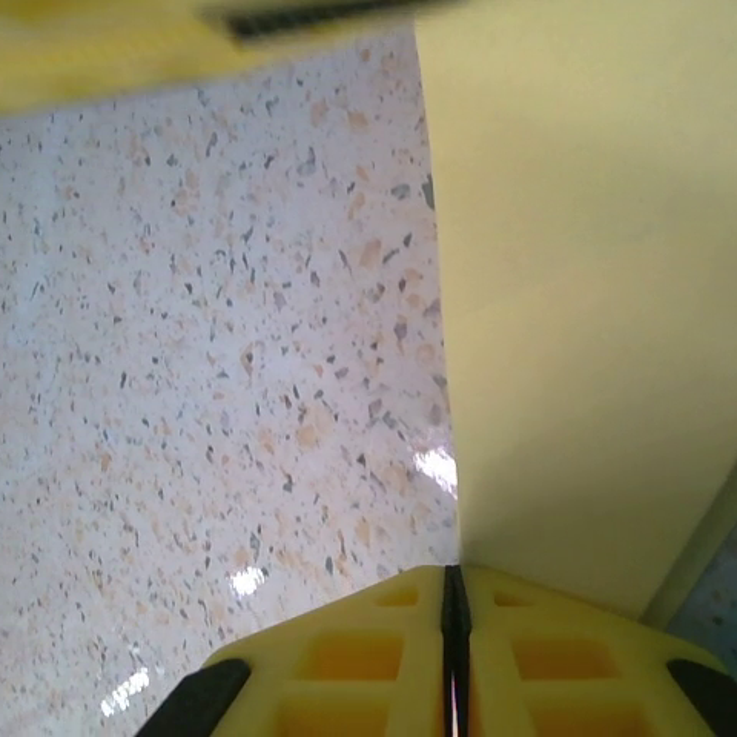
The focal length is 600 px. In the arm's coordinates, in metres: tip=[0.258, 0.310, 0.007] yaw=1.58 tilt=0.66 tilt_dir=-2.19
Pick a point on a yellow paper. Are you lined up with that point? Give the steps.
Yellow paper: pixel (668, 175)
Going straight down, the gripper lands at: (464, 591)
Offset right in the image ≈ 0.031 m
Offset up in the image ≈ 0.060 m
Image right, in the arm's axes = (cos(yaw), sin(yaw)) = (cos(1.58), sin(1.58)) = (-0.009, 1.000)
Image up, in the arm's axes = (-sin(yaw), cos(yaw)) = (-1.000, -0.009)
Move = offset right × image right + offset up × image up = 0.031 × (-0.009, 1.000) + 0.060 × (-1.000, -0.009) = (-0.060, 0.030) m
Target = tip + move = (0.258, 0.310) + (-0.060, 0.030) = (0.198, 0.340) m
Distance to move = √((-0.060)² + 0.030²) = 0.067 m
Lined up (within 0.02 m)? 0.067 ≥ 0.02, so no
